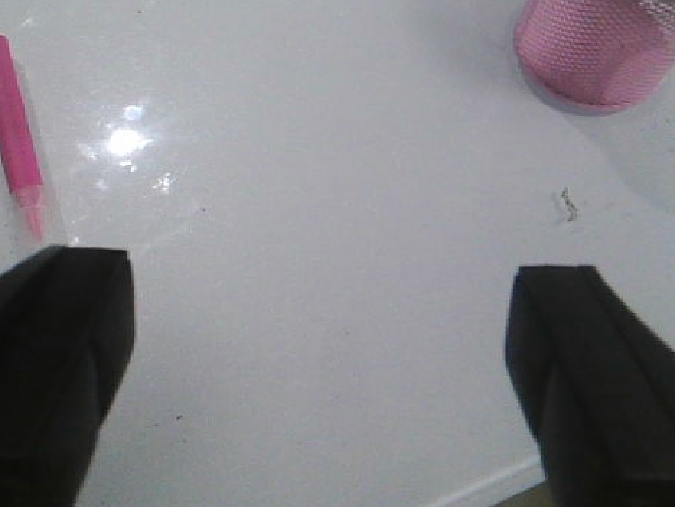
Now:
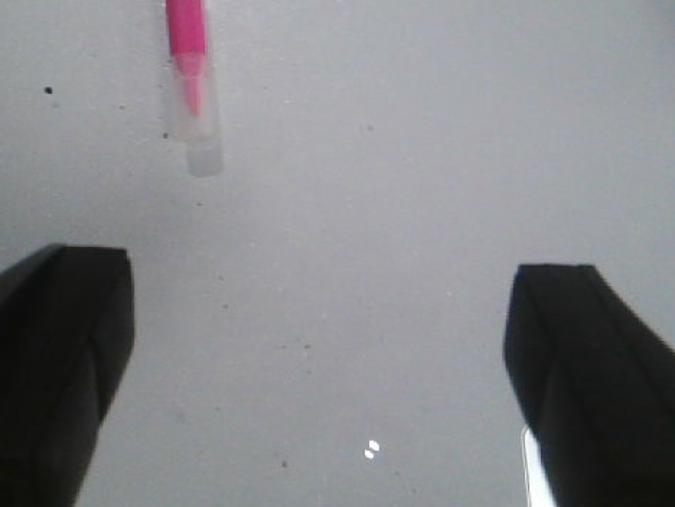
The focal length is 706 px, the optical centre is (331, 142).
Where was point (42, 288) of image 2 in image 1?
on the gripper
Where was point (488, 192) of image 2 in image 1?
[321, 237]
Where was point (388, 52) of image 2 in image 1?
[210, 144]
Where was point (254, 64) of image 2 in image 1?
[92, 184]
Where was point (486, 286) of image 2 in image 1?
[338, 319]
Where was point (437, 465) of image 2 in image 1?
[329, 499]
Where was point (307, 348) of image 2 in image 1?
[184, 423]
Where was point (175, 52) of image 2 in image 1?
[13, 189]
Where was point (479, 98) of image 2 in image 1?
[296, 161]
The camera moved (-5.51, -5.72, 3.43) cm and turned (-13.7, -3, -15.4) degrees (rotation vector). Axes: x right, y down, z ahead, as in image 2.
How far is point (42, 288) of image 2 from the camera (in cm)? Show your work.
Same point in image 1: it moves with the camera, so can't triangulate
Depth ≈ 9.8 cm
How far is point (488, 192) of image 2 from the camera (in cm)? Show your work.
Same point in image 1: (321, 237)
Lens distortion: small
With the camera's turn undone = (321, 237) rotated by (13.7, 3, 15.4) degrees = (356, 68)
Shift in x = 356 − 488 = -132 px
Pixels from centre = 356 − 331 = 25 px
Depth = (focal length × move right − pixels from centre × move ahead) ÷ shift = (706 × (-5.51) − 25 × 3.43) ÷ (-132) = (-3890.06 − 85.75) ÷ (-132) = -3975.81 ÷ (-132) = 30.1 cm
